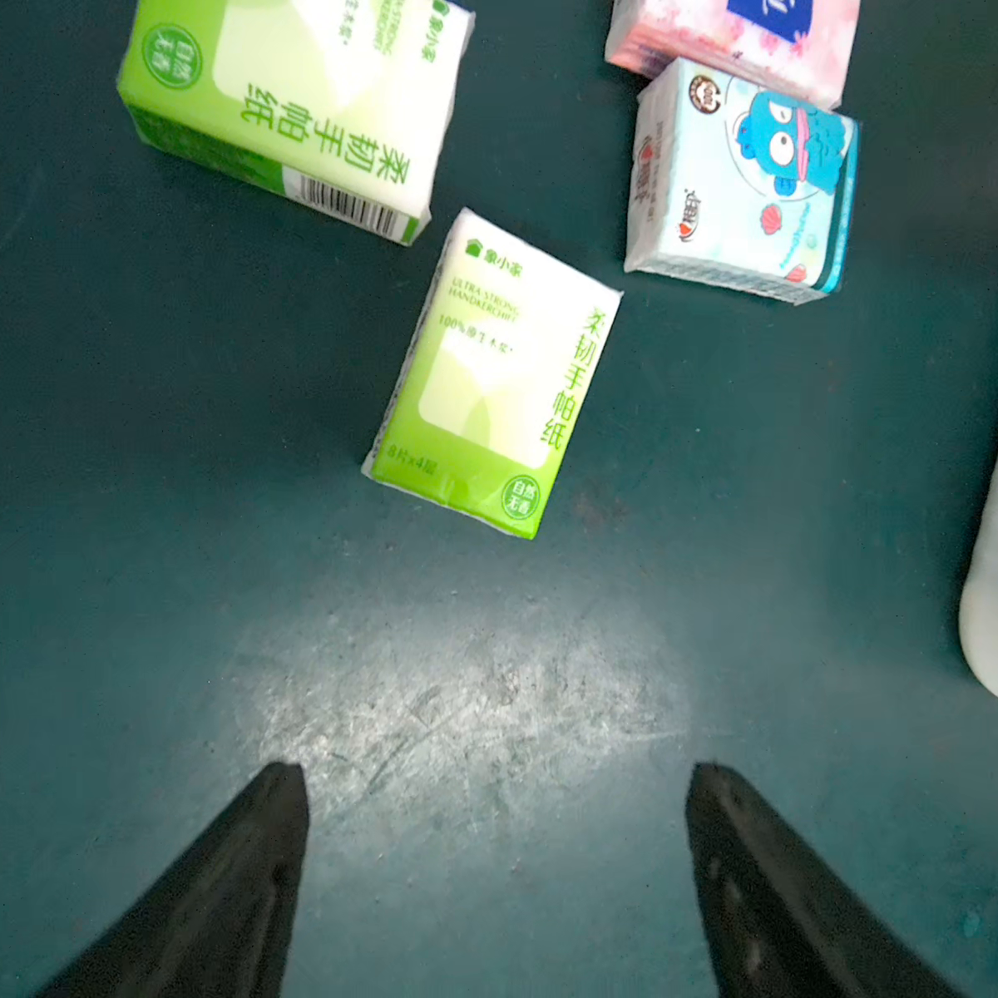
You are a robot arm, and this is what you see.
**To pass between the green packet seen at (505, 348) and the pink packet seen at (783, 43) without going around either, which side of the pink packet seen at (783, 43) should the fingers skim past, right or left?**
left

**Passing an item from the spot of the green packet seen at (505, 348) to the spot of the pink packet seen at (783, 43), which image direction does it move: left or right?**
right

